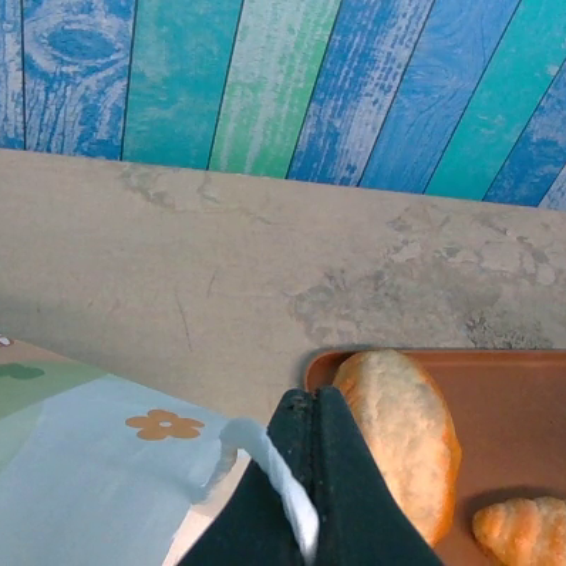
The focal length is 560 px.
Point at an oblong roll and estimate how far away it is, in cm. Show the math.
Location: (398, 430)
Endpoints: (367, 351), (453, 513)
Apparent span = sqrt((453 - 367)^2 + (513 - 351)^2) = 183 px
Real span: about 12.1 cm
Depth = focal length * real span / apparent span = 560 * 12.1 / 183 = 37.0 cm
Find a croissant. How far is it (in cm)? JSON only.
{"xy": [548, 531], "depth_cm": 36.2}
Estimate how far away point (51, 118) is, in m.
0.56
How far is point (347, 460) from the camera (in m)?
0.07
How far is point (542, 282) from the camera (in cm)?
63.6
